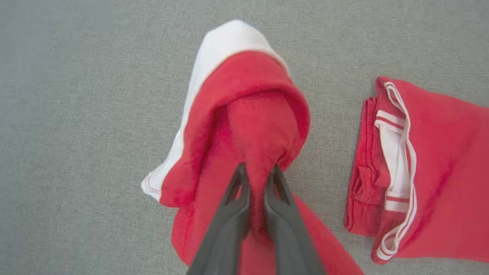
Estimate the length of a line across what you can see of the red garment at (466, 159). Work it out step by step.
Real span ≈ 14.4 cm
Endpoints: (460, 258), (471, 103)
Apparent span = √((471 − 460)² + (258 − 103)²) = 155 px
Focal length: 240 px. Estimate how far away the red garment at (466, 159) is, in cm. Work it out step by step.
Depth = focal length × real span ÷ apparent span = 240 × 14.4 ÷ 155 = 22.3 cm
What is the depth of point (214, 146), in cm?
11.7
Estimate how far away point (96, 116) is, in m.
0.266
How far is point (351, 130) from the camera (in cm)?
24.6
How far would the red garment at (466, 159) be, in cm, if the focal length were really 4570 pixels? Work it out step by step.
Depth = focal length × real span ÷ apparent span = 4570 × 14.4 ÷ 155 = 424.6 cm
